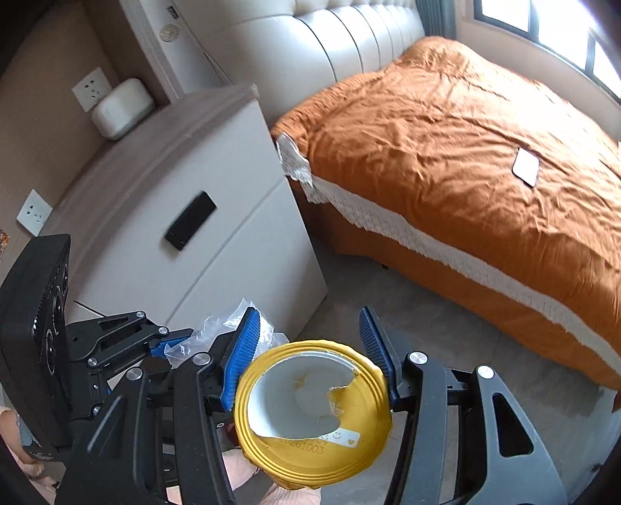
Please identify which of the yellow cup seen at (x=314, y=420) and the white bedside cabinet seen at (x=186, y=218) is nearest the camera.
the yellow cup
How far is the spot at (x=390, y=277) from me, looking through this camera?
89.6 centimeters
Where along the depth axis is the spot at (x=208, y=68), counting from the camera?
41.7 centimeters
